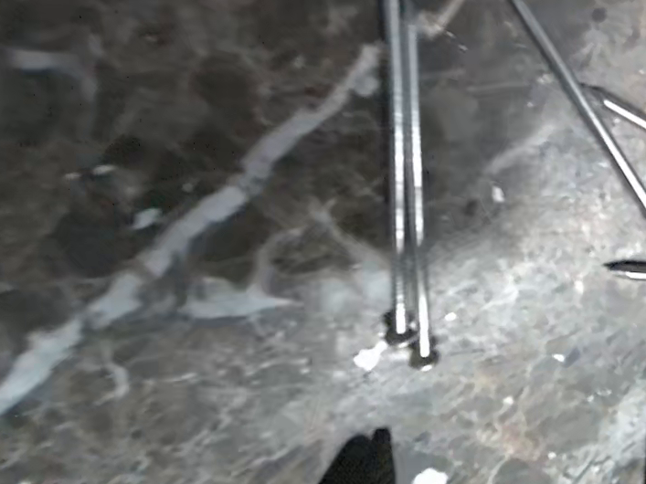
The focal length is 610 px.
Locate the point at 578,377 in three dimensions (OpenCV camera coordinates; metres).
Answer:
(0.061, 0.032, 0.146)

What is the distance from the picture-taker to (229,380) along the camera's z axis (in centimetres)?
15.2

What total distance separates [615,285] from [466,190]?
4.3cm

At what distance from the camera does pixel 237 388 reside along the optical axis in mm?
153

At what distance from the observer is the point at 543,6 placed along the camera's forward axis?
11.5cm

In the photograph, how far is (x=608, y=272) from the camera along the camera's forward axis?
0.135 metres

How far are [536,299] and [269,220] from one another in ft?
0.200

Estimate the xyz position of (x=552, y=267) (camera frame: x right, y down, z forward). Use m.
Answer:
(0.052, 0.006, 0.136)

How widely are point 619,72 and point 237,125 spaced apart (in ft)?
0.261

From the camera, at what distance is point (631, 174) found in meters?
0.124

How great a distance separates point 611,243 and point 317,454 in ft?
0.263

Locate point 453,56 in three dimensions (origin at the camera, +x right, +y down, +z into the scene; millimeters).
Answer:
(26, -35, 122)

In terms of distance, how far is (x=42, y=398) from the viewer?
0.514 feet

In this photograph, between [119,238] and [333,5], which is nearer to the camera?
[333,5]

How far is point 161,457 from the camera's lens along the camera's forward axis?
160 mm

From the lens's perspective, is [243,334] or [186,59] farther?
[243,334]

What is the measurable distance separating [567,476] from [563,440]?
10 millimetres

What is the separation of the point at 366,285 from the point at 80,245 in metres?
0.055

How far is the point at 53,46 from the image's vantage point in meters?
0.130

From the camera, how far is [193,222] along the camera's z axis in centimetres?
14.0
